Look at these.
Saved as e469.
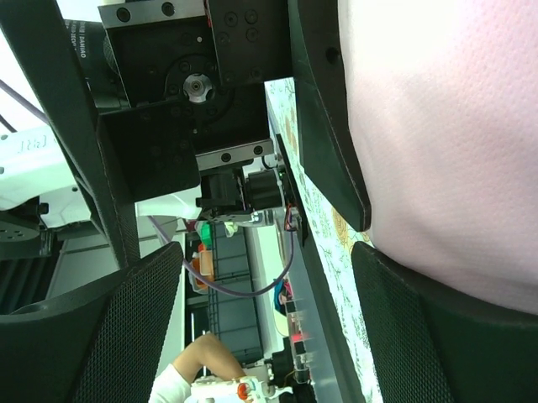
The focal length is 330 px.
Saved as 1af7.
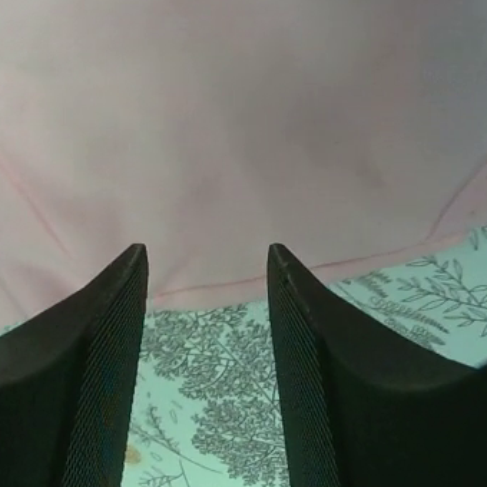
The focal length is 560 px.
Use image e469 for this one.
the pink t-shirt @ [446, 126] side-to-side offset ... right 4 centimetres
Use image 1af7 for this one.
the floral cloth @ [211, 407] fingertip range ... 14 centimetres
